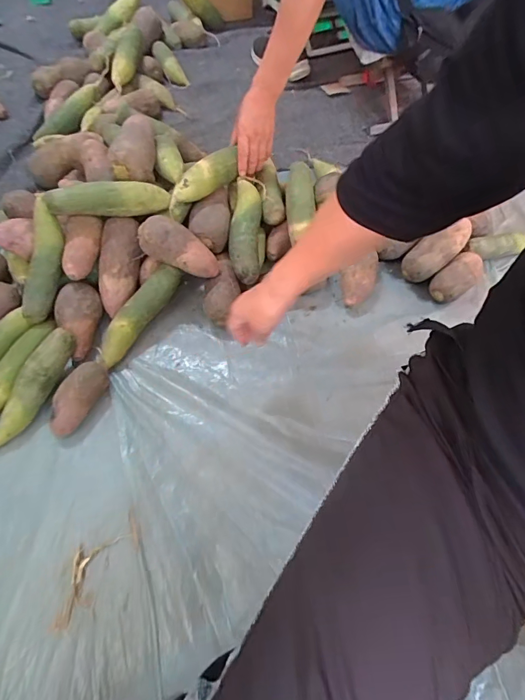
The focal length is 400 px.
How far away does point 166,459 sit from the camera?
62.7 centimetres

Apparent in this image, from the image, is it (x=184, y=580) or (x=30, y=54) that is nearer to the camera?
(x=184, y=580)

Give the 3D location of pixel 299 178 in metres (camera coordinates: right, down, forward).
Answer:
(0.068, -0.317, 0.739)

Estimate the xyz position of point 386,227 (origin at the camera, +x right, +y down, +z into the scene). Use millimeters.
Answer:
(109, -108, 353)

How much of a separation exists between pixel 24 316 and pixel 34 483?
28.6 cm

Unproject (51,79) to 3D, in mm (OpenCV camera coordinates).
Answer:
(-557, -717, 1059)

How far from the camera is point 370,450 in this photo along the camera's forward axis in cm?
34.6

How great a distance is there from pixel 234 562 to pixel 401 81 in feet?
4.14

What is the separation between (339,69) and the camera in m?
1.19

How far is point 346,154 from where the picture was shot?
3.224 ft

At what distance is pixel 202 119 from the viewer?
106.7cm

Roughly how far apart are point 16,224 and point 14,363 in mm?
260

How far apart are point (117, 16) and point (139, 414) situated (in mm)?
1320

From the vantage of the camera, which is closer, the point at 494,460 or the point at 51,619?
the point at 494,460

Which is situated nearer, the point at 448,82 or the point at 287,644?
the point at 448,82

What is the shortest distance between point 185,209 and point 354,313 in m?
0.38

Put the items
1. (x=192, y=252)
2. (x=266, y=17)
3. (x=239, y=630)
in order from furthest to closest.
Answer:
(x=266, y=17) → (x=192, y=252) → (x=239, y=630)

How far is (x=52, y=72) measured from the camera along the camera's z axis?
41.48 inches

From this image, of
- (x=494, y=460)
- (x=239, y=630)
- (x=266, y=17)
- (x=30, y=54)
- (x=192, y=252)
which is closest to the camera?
(x=494, y=460)

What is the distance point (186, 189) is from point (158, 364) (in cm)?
32.4

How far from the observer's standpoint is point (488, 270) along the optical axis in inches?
32.85

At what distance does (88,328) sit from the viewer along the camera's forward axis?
71.5 cm

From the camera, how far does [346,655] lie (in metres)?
0.27
